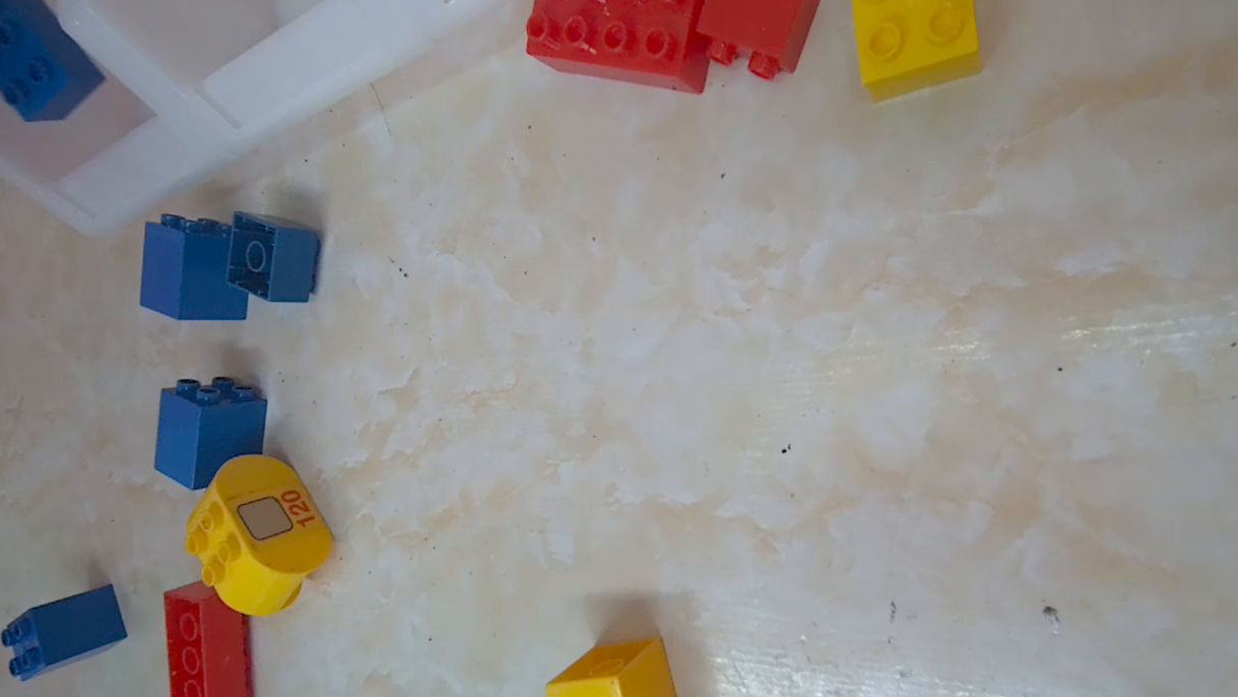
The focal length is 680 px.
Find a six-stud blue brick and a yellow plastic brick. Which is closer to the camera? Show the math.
Six-stud blue brick: at (65, 629), depth ≈ 38.5 cm
Yellow plastic brick: at (255, 535), depth ≈ 30.2 cm
Depths: 30.2 < 38.5
Closer to the camera: yellow plastic brick
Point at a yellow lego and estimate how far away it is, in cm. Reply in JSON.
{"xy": [918, 45], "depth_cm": 19.2}
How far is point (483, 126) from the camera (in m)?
0.280
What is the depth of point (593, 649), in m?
0.269
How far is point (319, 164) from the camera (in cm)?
31.9
